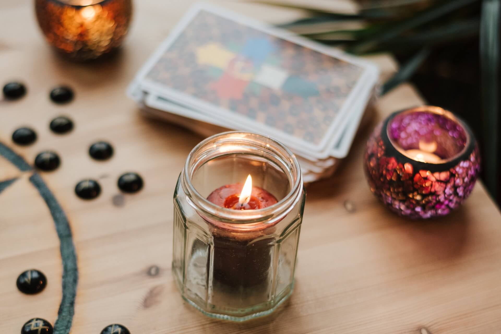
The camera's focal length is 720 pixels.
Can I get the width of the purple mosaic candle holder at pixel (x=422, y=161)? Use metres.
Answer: 0.074 m
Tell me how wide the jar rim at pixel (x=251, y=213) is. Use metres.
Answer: 0.064 m
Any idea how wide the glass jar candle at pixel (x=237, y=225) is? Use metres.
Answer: 0.073 m
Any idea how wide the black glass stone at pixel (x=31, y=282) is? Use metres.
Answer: 0.019 m
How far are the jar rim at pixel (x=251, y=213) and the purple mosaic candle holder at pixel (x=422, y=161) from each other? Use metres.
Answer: 0.127 m
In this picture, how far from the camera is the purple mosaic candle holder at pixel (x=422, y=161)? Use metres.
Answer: 0.441 m
